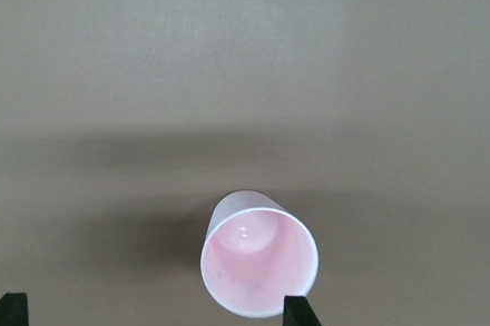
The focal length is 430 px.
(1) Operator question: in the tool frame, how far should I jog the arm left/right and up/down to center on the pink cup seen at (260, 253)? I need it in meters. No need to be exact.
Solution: 0.07 meters right, 0.05 meters down.
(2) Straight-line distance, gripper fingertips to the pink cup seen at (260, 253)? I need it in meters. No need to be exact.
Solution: About 0.21 meters.
